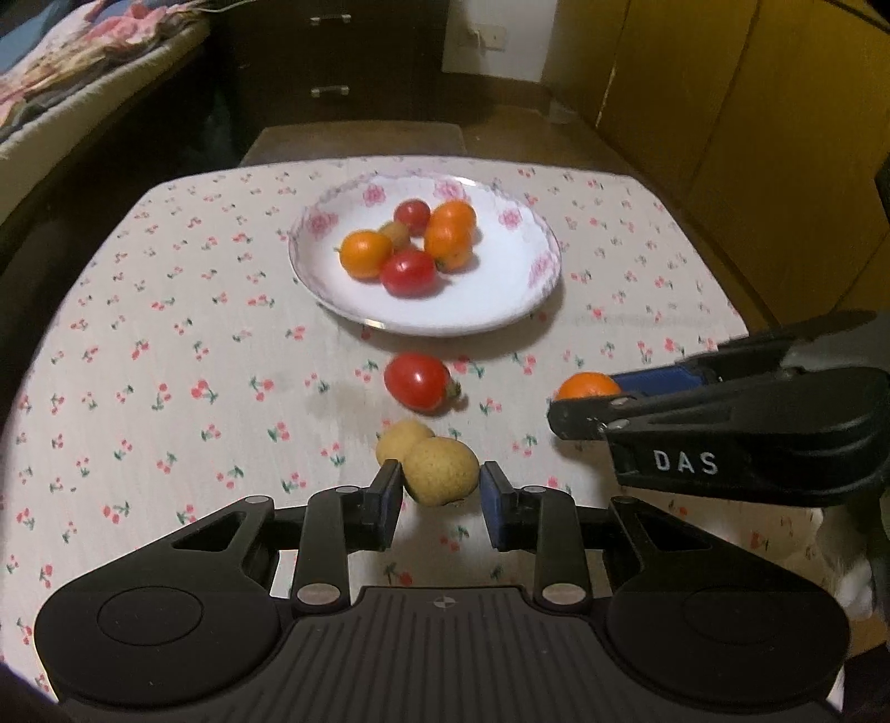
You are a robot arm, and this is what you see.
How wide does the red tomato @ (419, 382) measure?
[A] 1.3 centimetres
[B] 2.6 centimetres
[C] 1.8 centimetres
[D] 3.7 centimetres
[D]
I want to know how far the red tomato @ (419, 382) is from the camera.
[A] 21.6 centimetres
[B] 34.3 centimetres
[A]
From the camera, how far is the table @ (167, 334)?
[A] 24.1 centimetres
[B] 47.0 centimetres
[A]
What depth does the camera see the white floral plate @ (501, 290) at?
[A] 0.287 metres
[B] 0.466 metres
[A]
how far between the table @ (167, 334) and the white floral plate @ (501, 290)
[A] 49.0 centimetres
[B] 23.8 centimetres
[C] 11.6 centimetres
[B]
